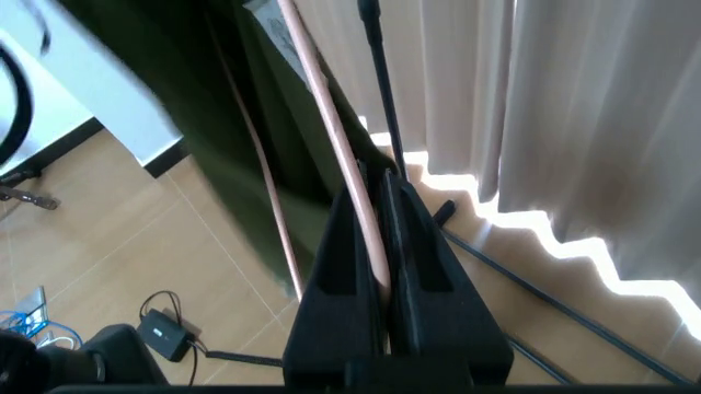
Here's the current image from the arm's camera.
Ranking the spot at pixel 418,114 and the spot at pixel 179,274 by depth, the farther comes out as the spot at pixel 179,274.
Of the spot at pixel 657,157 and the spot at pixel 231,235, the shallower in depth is the spot at pixel 657,157.
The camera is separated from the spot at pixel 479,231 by 108.5cm.
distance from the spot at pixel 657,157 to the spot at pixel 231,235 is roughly 130.7cm
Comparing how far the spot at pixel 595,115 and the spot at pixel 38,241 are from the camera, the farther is the spot at pixel 38,241.
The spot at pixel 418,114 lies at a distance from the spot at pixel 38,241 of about 200.9cm.
